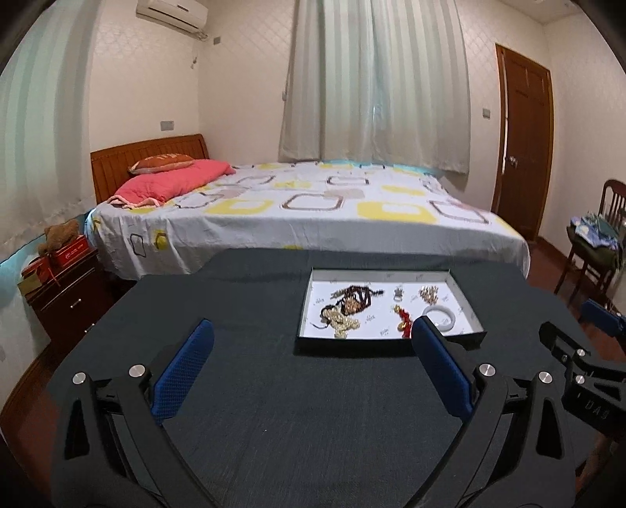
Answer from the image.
| camera range to the spot at pixel x=136, y=256 (m) | 0.878 |
| nearest pick (the spot at pixel x=337, y=161, the spot at pixel x=342, y=306) | spot at pixel x=342, y=306 |
| the spot at pixel x=274, y=335 depth from viewpoint (m) | 0.396 |
